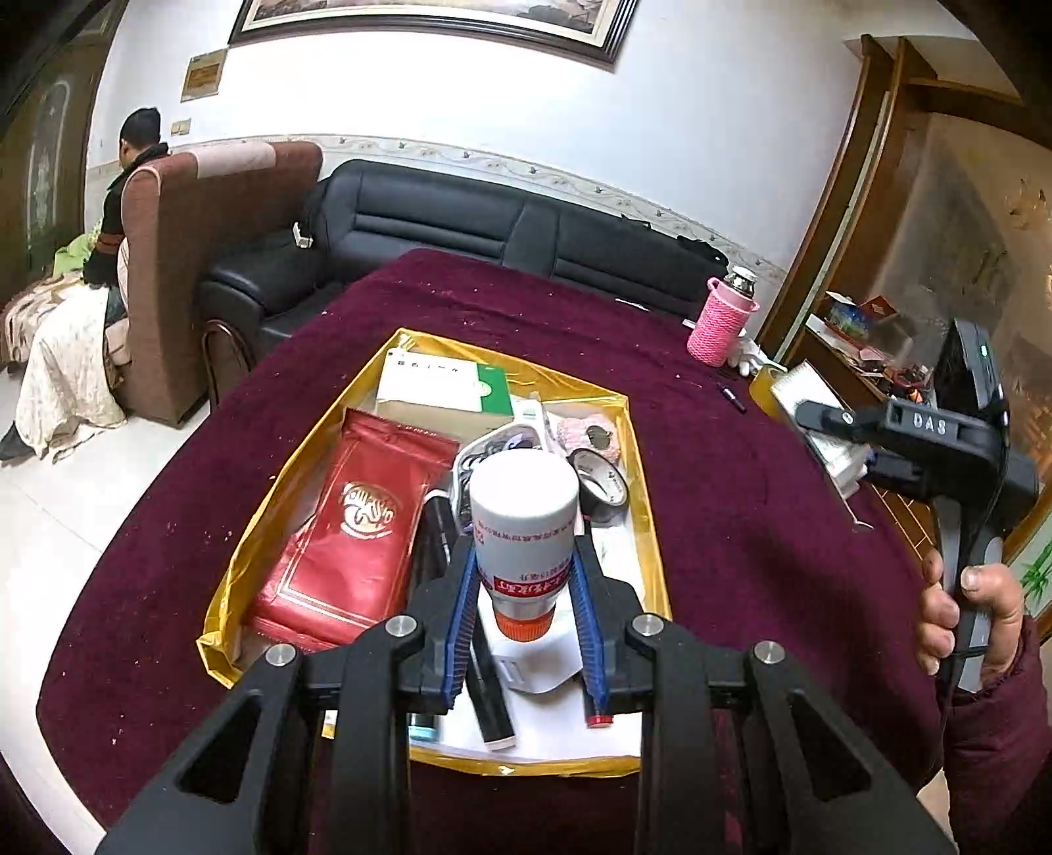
Edge to edge, how wide is the white bottle? Give it in inches. Round it. Answer in JSON.

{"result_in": 1}

Is the black sofa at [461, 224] or is the red pouch the farther one from the camera? Answer in JSON.

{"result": "black sofa"}

Depth estimate for the gold-rimmed tray, please. Give it in inches. Round it. Answer in JSON.

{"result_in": 9}

